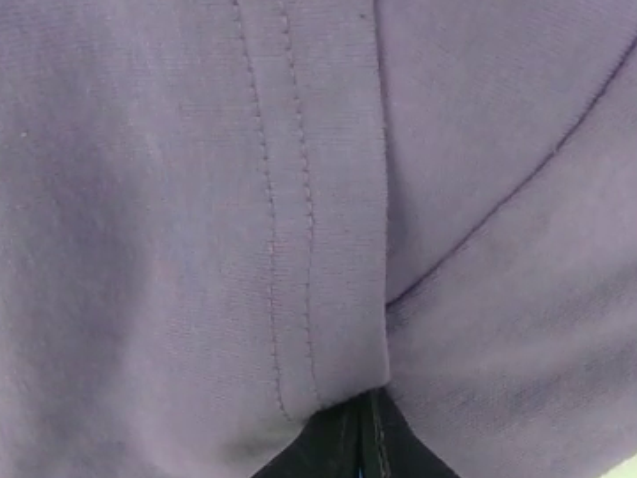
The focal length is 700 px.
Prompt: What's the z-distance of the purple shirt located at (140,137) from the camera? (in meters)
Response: 0.116

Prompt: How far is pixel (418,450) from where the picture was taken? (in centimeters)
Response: 9.7

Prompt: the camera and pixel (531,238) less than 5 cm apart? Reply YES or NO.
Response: NO.

